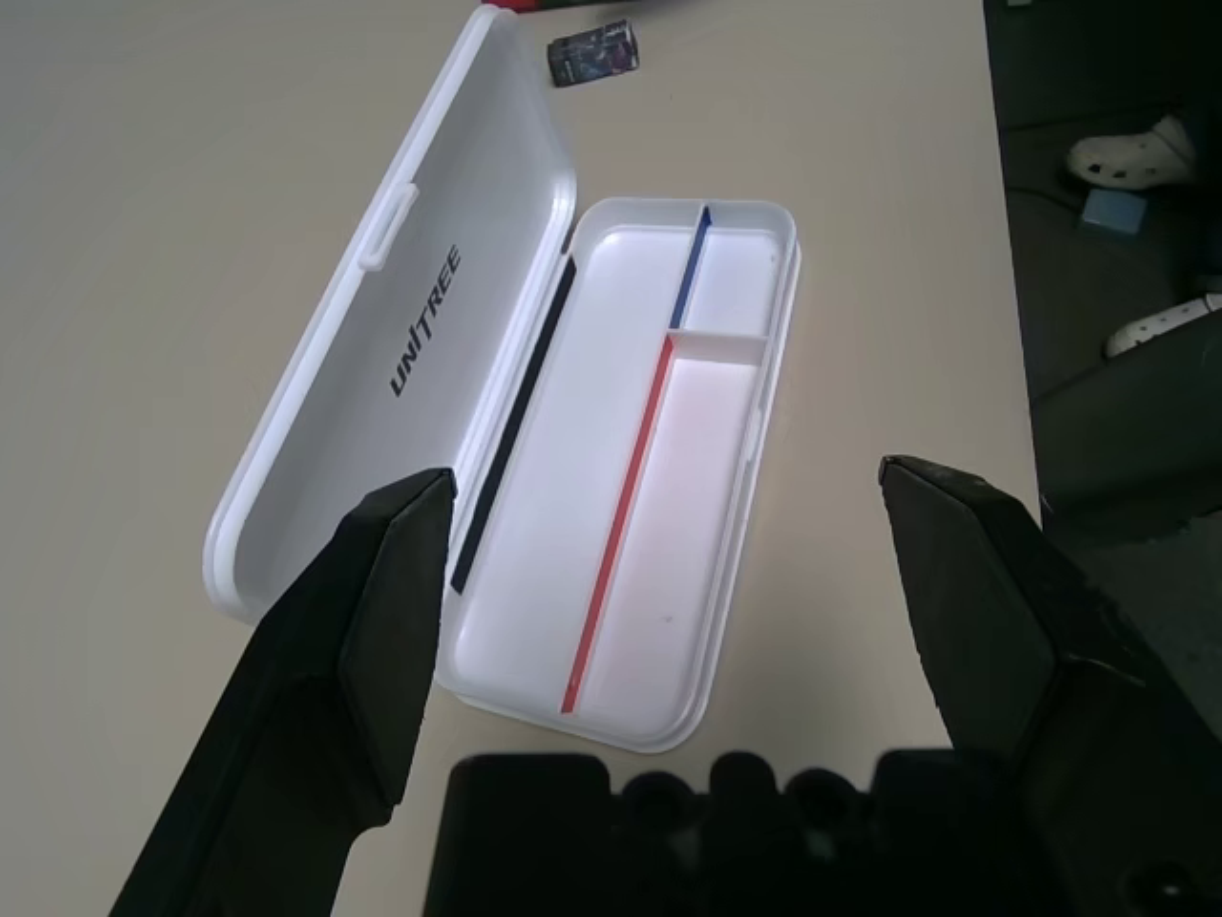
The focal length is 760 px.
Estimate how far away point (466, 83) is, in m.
0.218
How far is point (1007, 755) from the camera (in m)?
0.083
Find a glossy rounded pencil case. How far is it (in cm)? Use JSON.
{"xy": [648, 478], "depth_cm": 25.4}
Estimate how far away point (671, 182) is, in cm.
32.0
